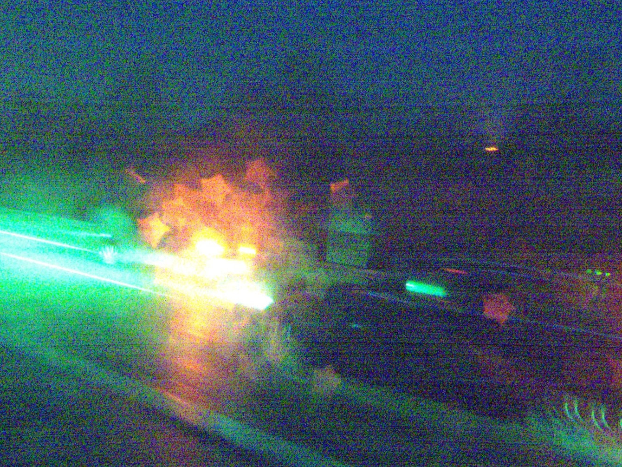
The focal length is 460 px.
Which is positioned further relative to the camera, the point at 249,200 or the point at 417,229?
the point at 249,200

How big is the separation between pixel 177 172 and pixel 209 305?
19533 millimetres

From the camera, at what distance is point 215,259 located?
34.6 feet

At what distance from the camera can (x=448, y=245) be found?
722 inches

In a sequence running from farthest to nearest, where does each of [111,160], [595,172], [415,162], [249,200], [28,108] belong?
[28,108] → [111,160] → [249,200] → [415,162] → [595,172]

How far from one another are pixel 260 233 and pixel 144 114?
10512 mm

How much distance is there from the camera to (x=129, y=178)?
96.8 feet

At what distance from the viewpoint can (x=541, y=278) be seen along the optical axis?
13.0 feet

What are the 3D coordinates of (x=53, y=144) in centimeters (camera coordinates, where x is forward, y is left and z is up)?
(3284, 1847, 615)

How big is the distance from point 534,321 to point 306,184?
707 inches

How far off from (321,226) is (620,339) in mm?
22707

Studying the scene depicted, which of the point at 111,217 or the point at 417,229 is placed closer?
the point at 417,229

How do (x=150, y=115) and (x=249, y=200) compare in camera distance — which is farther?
(x=150, y=115)

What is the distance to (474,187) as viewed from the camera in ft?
72.8

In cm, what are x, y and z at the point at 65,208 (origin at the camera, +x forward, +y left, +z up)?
(3058, 1640, 162)

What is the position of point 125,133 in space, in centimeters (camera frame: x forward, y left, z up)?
(2897, 1175, 609)

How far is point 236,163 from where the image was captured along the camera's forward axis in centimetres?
2700

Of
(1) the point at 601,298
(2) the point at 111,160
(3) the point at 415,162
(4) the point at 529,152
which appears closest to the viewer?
(1) the point at 601,298

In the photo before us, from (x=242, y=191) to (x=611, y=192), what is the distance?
17.3 metres

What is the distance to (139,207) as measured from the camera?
29.6 metres

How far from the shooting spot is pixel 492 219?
22480 millimetres

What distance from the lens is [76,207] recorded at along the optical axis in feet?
102

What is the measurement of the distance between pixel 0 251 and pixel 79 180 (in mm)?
25199
